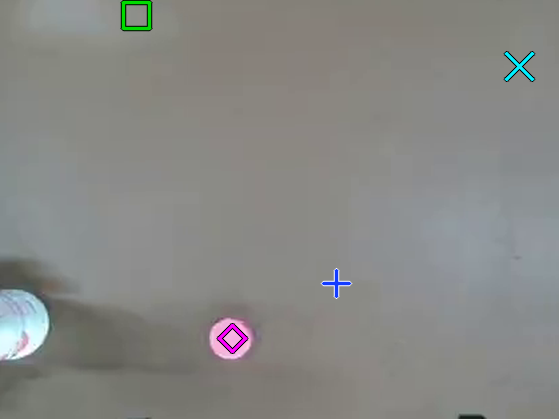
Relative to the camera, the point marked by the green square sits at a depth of 559 millimetres.
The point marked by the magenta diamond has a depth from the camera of 505 millimetres.
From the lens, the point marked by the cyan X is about 512 millimetres away.
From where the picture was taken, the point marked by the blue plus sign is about 506 millimetres away.
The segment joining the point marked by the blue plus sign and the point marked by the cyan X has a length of 291 millimetres.
